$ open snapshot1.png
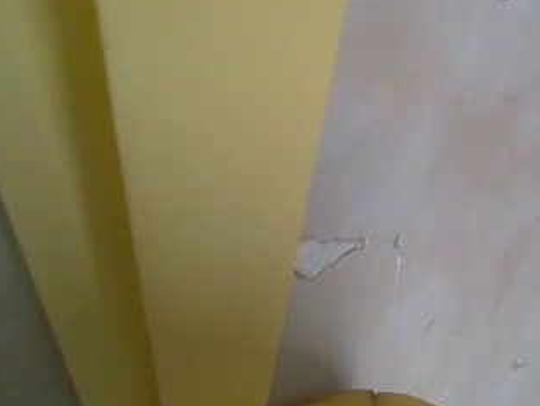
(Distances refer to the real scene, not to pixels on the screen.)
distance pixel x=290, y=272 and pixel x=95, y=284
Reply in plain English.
Best guess: 0.024 meters.
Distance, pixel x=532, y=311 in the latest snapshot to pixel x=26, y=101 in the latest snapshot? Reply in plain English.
Just about 0.096 meters.
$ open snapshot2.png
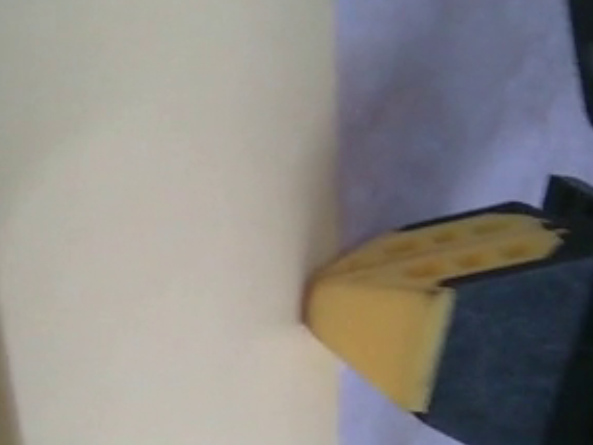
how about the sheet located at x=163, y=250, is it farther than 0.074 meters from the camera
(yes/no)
Yes.
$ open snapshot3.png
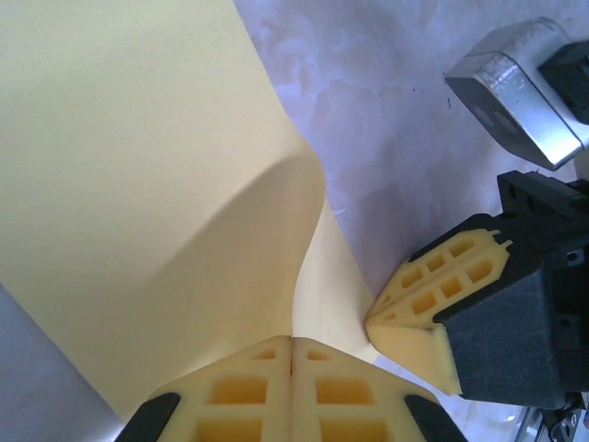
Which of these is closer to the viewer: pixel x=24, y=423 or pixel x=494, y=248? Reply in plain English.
The nearer one is pixel x=24, y=423.
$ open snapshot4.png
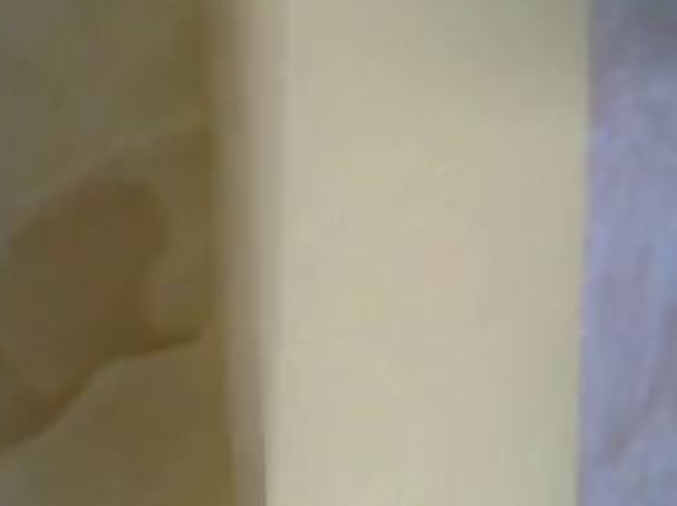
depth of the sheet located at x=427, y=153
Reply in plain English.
Depth: 0.170 meters.
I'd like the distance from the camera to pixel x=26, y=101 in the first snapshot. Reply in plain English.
I'd estimate 0.062 meters.
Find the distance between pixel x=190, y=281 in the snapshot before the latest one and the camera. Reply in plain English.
I'd estimate 0.110 meters.
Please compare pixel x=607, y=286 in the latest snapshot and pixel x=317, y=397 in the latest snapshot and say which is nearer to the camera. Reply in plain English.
Should be pixel x=317, y=397 in the latest snapshot.
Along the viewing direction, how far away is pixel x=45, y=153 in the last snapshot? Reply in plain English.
Approximately 0.103 meters.
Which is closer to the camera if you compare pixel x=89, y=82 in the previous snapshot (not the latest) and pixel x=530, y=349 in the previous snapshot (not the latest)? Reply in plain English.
Pixel x=89, y=82 in the previous snapshot (not the latest) is closer to the camera.
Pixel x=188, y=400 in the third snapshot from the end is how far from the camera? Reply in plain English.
0.179 meters, roughly.
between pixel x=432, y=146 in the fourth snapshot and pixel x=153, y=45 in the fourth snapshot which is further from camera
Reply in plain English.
That's pixel x=432, y=146 in the fourth snapshot.
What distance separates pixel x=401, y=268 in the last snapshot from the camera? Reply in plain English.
Roughly 0.169 meters.
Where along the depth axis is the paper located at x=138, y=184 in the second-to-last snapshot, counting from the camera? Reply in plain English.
It's roughly 0.102 meters from the lens.
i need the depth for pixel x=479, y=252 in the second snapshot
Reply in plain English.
About 0.210 meters.
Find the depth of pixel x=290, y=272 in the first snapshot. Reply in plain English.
I'd estimate 0.083 meters.
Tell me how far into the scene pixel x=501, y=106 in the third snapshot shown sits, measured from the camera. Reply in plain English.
About 0.105 meters.
